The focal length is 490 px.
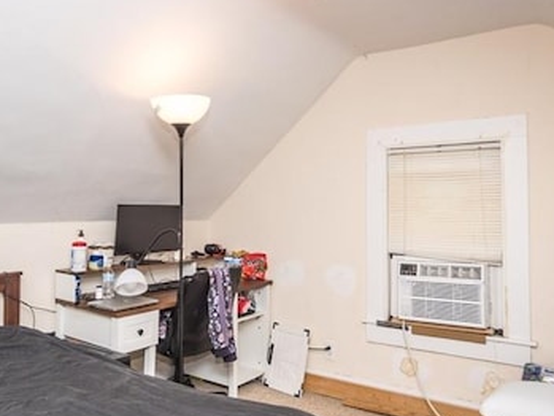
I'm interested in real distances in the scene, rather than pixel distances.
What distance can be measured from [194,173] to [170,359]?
53.3 inches

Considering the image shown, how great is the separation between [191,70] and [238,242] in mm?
1812

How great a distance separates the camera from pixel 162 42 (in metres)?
2.36

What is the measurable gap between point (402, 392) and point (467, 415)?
0.40 m

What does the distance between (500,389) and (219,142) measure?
2184 mm

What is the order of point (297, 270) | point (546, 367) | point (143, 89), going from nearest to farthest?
point (143, 89)
point (546, 367)
point (297, 270)

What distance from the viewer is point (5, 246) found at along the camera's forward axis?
2758 millimetres

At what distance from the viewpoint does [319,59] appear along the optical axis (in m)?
3.34

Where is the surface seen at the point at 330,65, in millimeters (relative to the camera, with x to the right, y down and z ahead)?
(365, -1005, 3504)

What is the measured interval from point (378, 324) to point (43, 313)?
2.22 m

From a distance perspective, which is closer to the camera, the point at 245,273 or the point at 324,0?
the point at 324,0

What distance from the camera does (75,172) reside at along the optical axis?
2.77m

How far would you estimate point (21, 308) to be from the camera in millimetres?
2808

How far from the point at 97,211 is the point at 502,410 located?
2.50 m

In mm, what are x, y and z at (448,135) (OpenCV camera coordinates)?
(1095, -475, 3330)

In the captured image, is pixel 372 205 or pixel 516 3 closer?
pixel 516 3

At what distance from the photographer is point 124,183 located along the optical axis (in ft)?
10.4

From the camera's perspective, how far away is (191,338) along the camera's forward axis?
3.09 metres

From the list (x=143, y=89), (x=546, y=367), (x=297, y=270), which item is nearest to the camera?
(x=143, y=89)

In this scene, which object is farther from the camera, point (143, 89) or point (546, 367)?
point (546, 367)

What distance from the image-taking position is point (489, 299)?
10.8 ft

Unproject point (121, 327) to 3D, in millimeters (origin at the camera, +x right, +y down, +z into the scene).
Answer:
(-865, 659, 2660)

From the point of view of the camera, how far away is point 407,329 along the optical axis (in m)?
3.47
